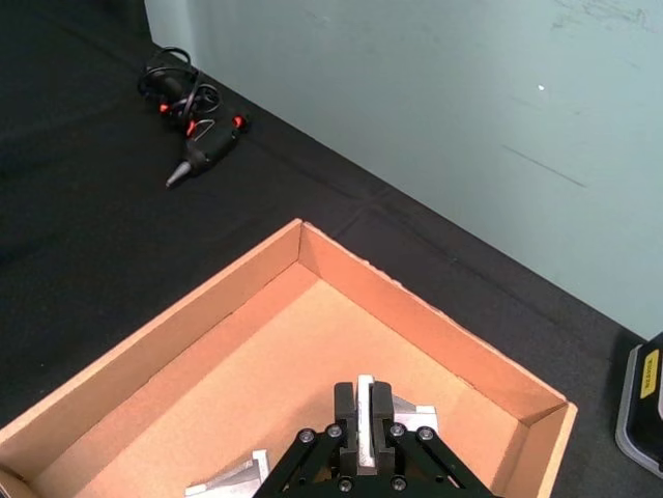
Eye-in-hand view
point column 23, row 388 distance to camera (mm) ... 218
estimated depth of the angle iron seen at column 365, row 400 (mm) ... 150
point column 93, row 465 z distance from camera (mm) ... 197
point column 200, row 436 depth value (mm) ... 214
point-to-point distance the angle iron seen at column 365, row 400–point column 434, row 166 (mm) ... 573
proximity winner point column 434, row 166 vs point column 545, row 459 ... point column 545, row 459
